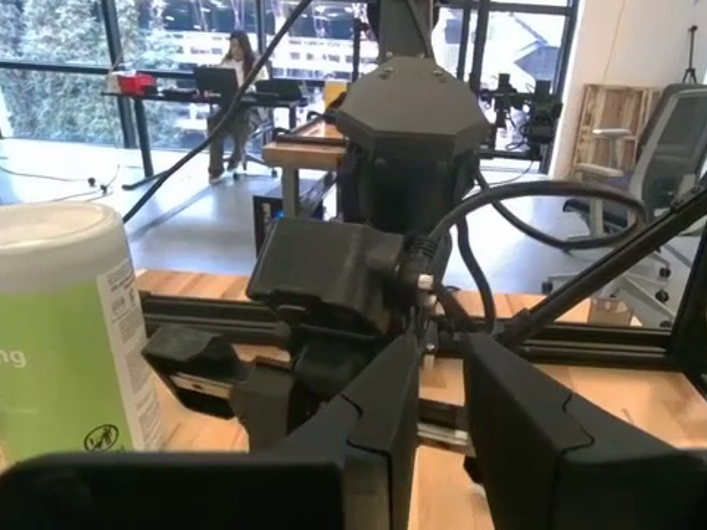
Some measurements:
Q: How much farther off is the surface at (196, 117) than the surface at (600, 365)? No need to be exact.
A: ~138 in
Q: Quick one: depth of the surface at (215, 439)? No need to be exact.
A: ~18 in
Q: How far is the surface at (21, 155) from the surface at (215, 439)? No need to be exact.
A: ~203 in
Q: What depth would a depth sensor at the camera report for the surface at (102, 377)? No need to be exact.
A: ~14 in
